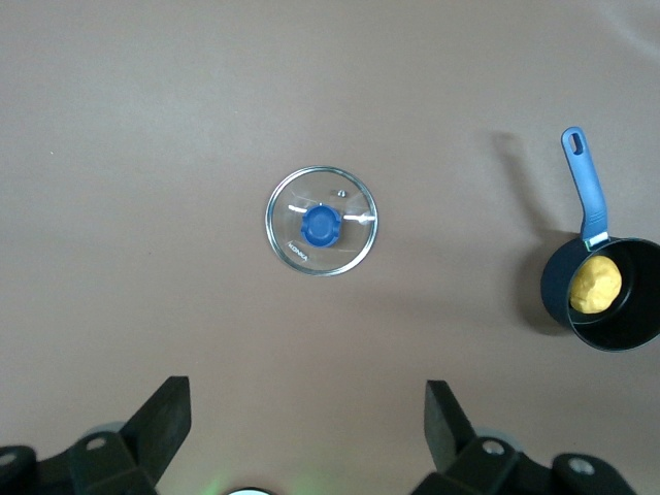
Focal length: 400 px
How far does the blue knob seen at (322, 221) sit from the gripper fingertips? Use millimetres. 421 millimetres
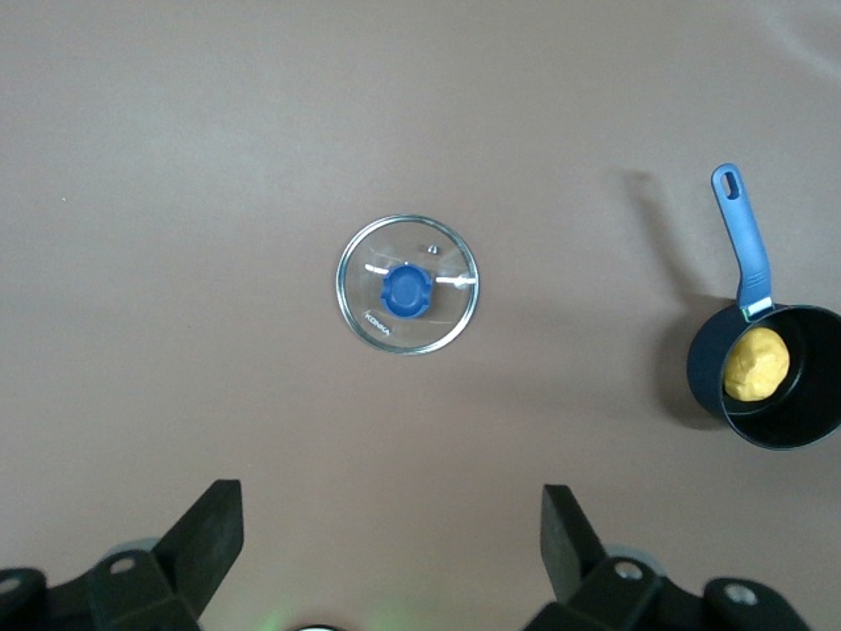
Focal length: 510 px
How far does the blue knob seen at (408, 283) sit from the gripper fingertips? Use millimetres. 421 millimetres
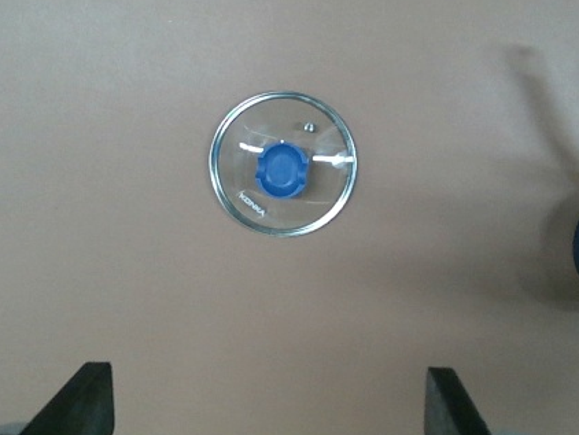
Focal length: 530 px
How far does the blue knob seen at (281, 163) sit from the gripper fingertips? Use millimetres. 425 millimetres
